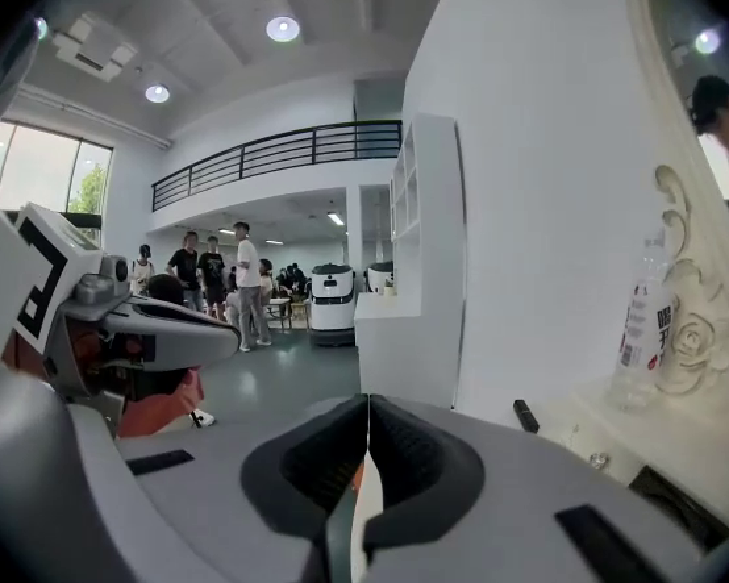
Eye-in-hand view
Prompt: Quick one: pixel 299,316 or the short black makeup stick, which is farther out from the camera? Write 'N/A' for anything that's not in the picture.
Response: Pixel 299,316

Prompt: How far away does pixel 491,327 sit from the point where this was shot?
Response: Roughly 73 cm

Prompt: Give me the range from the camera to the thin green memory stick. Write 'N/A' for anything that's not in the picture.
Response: N/A

